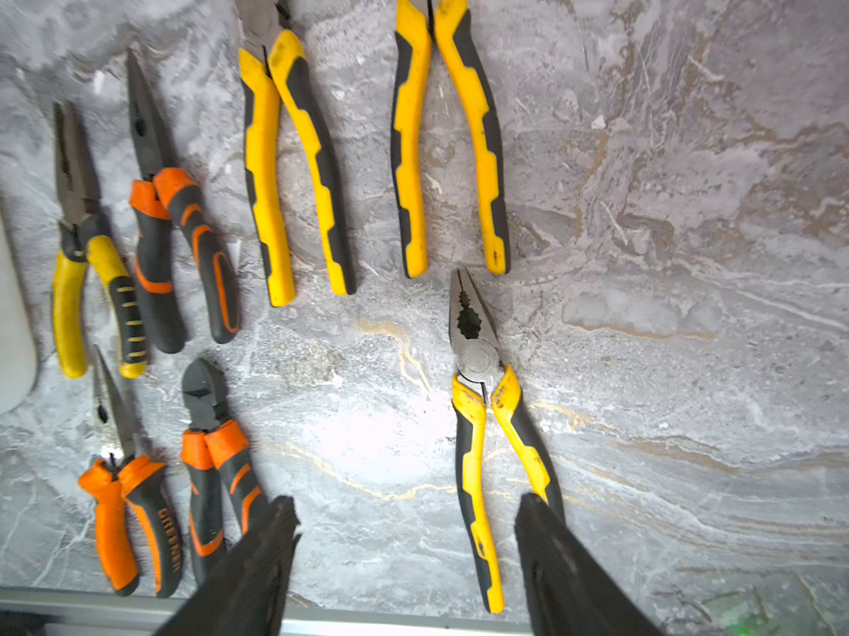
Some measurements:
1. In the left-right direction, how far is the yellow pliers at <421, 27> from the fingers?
right 0.1in
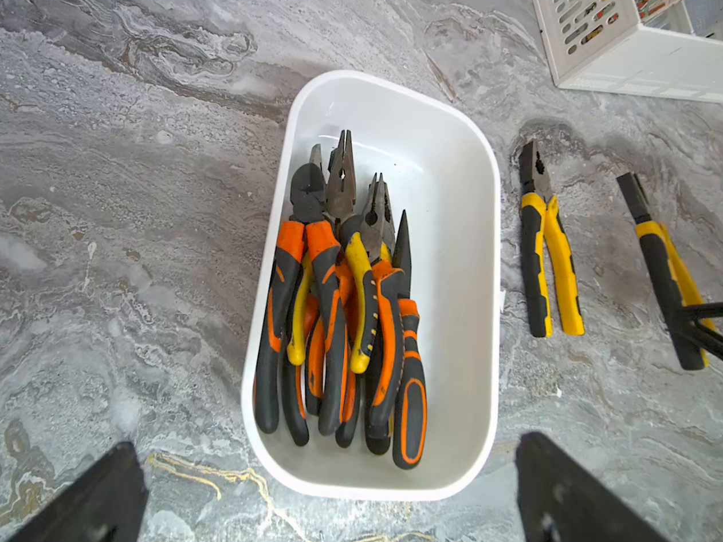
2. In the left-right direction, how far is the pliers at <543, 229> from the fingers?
right 7.8in
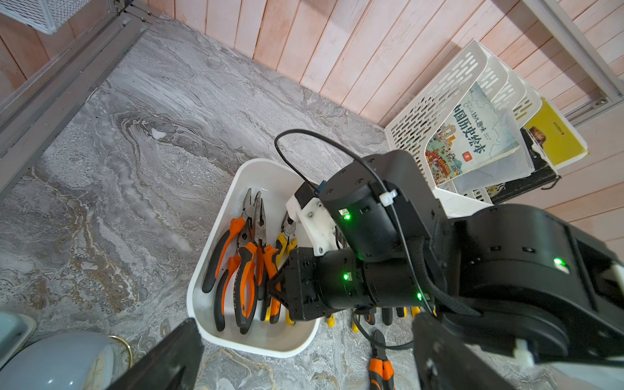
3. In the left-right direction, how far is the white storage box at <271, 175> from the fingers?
left 2.4in
